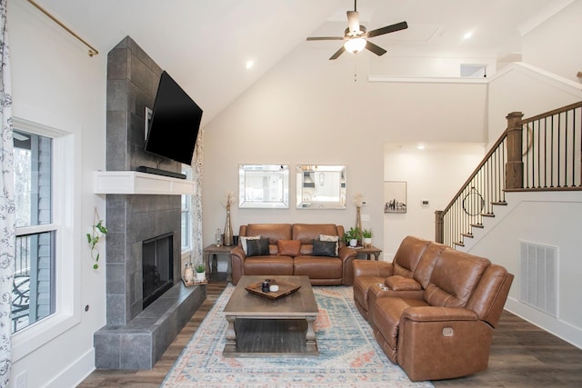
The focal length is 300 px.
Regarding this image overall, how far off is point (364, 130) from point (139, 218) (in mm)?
4450

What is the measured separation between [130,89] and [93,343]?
7.39 feet

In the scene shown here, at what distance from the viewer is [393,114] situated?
234 inches

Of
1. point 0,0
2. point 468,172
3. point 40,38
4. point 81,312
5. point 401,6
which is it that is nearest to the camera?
point 0,0

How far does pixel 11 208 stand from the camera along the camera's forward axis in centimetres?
165

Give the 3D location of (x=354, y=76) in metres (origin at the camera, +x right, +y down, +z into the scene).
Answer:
(1.25, -2.32, 5.91)

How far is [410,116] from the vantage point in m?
5.96

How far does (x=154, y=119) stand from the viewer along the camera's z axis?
2.73 m

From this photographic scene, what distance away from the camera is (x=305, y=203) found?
5863mm

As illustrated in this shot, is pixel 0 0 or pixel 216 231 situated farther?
pixel 216 231

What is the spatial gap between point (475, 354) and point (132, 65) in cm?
387

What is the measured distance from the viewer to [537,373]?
2.53 meters

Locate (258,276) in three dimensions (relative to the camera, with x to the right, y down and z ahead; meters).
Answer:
(-0.42, 1.08, 3.90)

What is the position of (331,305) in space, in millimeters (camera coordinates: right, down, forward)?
(548, 1516, 4055)

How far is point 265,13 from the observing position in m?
3.83

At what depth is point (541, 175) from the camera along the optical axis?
199 inches

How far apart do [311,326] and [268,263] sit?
2.03 m

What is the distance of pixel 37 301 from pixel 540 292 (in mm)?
4878

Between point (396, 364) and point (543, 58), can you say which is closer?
point (396, 364)

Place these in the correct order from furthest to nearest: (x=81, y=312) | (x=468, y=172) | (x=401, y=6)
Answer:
(x=468, y=172), (x=401, y=6), (x=81, y=312)

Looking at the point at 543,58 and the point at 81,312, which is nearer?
the point at 81,312

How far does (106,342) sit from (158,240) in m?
1.25

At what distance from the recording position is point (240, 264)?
482 cm
